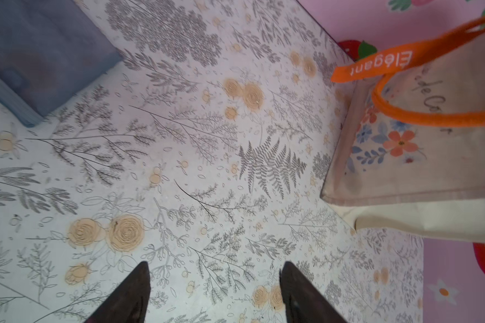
how far is the hand from the bag at [408, 178] at the finger tips
(in millimeters) Roughly is fine. Answer: 334 millimetres.
